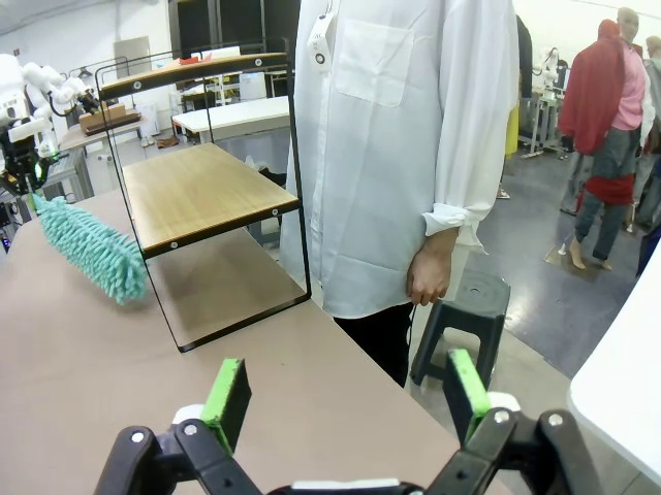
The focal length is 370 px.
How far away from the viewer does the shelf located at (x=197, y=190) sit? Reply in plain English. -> The estimated depth of the shelf located at (x=197, y=190) from the camera is 518 millimetres.
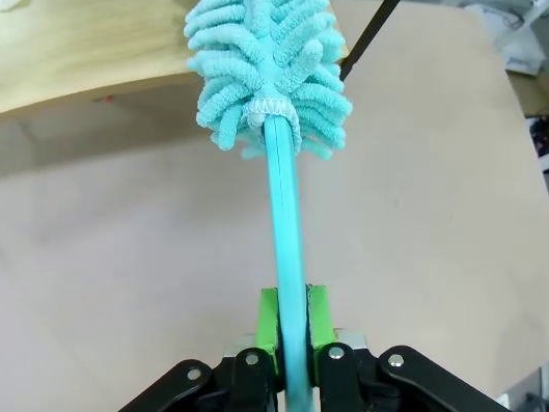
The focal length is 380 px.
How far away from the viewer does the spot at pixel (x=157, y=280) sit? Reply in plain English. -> The estimated depth of the spot at pixel (x=157, y=280) from the camera is 365 millimetres.
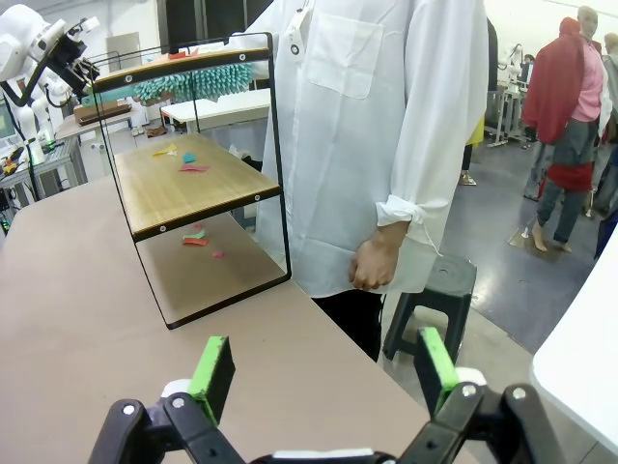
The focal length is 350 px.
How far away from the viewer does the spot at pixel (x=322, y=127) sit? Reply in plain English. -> The estimated depth of the spot at pixel (x=322, y=127) from the camera is 581 millimetres.
